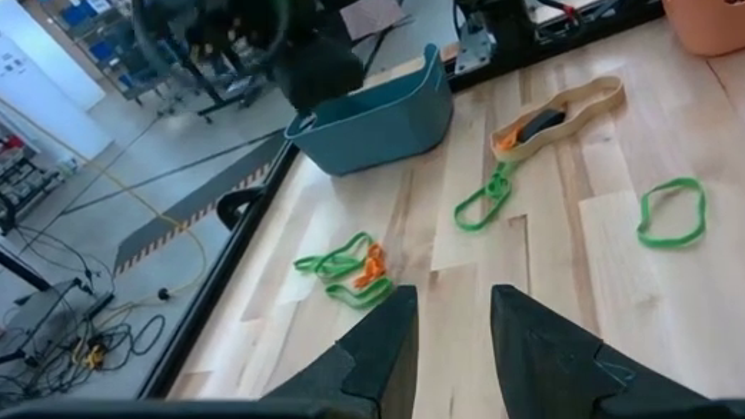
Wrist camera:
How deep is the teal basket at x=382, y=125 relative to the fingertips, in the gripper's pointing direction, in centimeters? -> About 43.6 cm
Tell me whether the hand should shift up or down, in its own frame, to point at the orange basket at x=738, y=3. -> Up
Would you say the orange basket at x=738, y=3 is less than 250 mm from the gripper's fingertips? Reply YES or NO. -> NO
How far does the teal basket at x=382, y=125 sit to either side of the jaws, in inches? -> Left: 1.8 in
